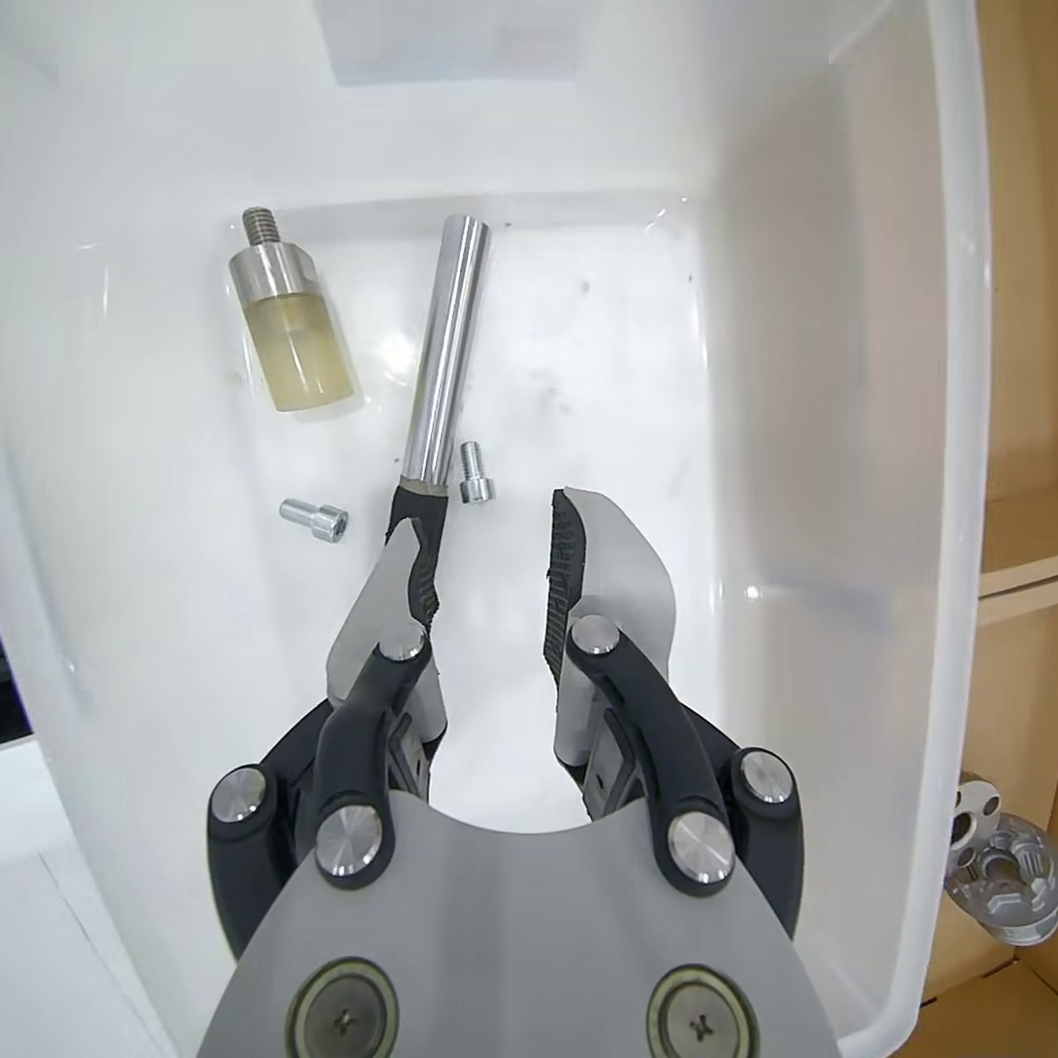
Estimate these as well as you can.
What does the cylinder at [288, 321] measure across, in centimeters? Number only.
2.4
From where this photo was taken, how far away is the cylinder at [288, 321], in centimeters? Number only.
14.4
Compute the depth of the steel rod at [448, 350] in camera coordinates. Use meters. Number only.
0.166
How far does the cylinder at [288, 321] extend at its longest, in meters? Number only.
0.065
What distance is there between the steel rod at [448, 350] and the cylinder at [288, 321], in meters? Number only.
0.049
